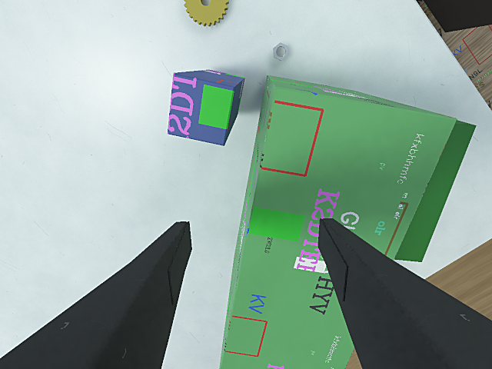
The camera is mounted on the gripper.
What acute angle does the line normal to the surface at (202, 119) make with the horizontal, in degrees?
90
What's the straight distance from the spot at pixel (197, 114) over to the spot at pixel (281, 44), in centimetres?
13
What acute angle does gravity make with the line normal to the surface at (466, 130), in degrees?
0
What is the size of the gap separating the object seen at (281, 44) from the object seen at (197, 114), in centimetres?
3
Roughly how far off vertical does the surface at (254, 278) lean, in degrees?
90
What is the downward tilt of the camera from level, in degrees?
67
